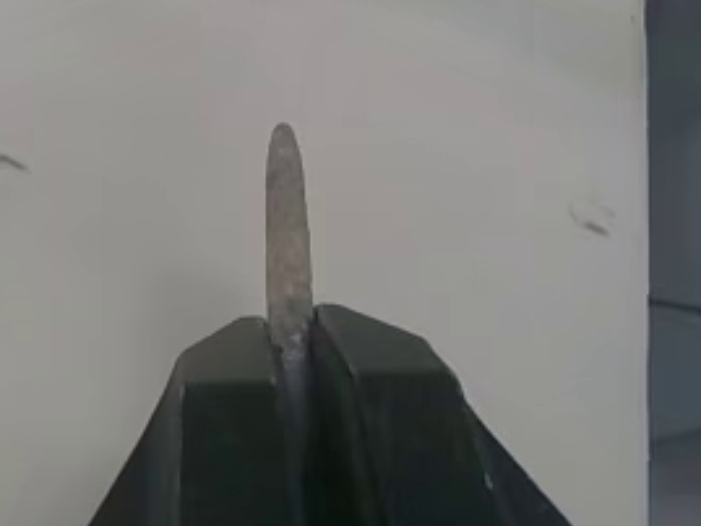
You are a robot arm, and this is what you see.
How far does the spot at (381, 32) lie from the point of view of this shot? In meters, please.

about 0.196 meters

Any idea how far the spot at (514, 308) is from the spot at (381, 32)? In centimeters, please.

about 6.3 centimeters

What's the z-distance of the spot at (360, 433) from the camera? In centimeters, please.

about 7.3 centimeters

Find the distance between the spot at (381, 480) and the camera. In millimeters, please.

about 69 millimeters

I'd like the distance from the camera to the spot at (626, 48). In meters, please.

about 0.213 meters

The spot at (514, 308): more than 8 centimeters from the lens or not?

yes

